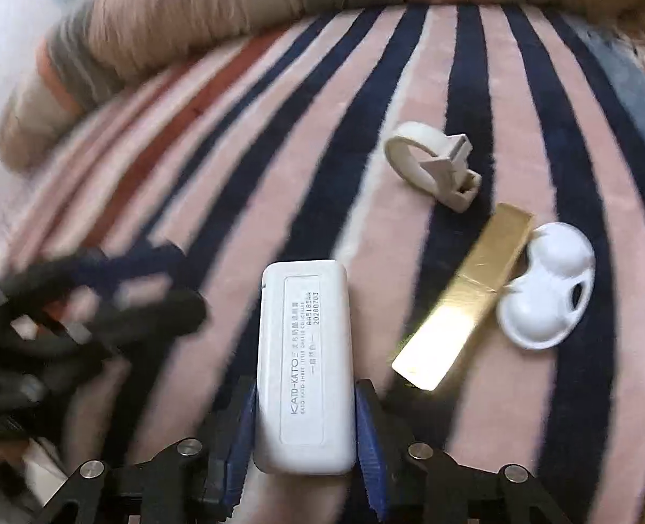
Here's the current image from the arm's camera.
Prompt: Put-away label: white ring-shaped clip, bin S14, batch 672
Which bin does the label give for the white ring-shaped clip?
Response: Bin S14

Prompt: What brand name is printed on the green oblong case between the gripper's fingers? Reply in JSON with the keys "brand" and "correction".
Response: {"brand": "KACO", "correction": "The oblong case is white, not green."}

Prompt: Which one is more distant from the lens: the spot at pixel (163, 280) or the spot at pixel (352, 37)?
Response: The spot at pixel (352, 37)

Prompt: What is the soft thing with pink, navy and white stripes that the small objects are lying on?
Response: It is a striped cloth, such as a blanket or bedspread.

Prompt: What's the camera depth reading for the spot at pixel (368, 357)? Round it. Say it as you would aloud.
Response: Thirteen centimetres

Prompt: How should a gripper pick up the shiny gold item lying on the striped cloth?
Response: Grip it gently across its narrow width so that its shiny surface isn't bent or scratched.

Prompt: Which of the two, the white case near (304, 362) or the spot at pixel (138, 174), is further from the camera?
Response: The spot at pixel (138, 174)

